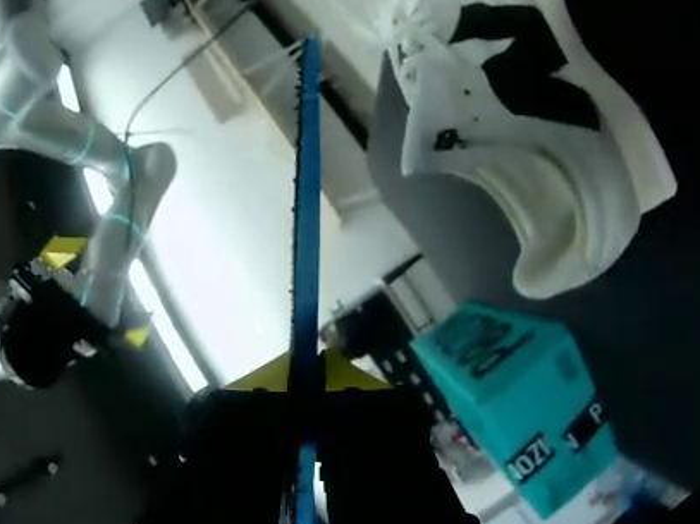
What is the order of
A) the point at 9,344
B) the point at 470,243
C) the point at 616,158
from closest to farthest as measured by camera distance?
the point at 616,158, the point at 9,344, the point at 470,243

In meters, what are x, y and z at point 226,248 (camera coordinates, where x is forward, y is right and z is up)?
(3.159, -1.117, 0.111)

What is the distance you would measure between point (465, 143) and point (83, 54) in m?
5.131

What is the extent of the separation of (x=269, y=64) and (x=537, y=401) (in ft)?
10.910

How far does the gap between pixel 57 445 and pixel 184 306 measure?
1.788 m

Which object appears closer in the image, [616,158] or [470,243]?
[616,158]

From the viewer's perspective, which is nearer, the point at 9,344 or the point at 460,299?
the point at 9,344

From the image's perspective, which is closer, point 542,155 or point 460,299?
point 542,155

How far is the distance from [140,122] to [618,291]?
4061 millimetres

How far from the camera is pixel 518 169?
0.675 feet

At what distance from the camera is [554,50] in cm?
15.5

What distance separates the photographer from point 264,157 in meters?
3.200

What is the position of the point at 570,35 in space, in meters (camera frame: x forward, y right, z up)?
(0.153, 0.135, 0.125)

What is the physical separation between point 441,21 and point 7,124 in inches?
21.93

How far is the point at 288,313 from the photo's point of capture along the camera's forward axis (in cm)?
315.3

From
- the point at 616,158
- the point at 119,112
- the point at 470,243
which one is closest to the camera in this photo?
the point at 616,158

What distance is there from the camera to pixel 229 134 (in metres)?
3.196

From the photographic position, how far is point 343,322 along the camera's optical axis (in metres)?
2.785

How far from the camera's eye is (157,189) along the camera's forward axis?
0.656 m

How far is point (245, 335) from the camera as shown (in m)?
3.146

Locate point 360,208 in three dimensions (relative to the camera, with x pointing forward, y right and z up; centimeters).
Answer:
(313.2, 9.2, 46.0)

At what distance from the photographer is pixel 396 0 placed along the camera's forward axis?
18.1 centimetres

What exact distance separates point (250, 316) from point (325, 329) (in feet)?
2.588
